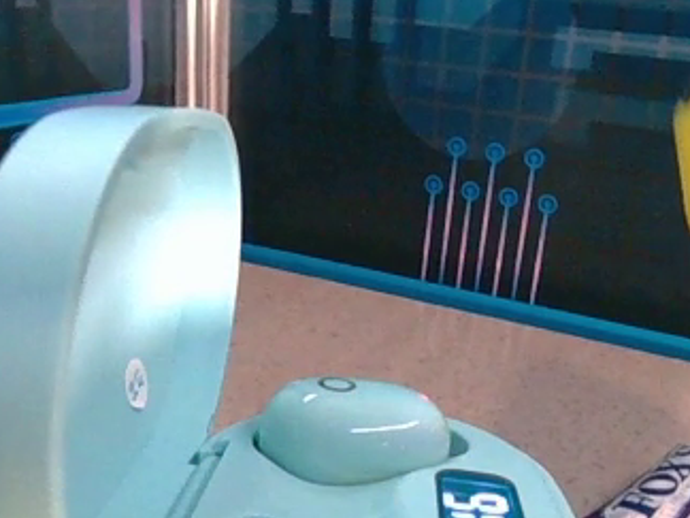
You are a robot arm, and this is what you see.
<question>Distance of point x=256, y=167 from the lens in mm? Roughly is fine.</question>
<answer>879 mm</answer>
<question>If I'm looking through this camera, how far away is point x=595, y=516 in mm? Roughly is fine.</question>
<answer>400 mm</answer>
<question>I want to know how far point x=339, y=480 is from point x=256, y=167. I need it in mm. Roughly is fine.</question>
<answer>809 mm</answer>
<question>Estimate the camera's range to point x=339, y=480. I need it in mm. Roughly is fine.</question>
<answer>84 mm</answer>
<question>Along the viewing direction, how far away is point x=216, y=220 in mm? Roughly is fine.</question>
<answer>99 mm</answer>
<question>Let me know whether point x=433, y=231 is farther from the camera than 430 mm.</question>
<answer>Yes</answer>
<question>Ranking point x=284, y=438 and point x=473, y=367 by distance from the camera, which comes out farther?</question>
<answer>Point x=473, y=367</answer>
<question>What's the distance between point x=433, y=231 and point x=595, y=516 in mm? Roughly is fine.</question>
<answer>440 mm</answer>
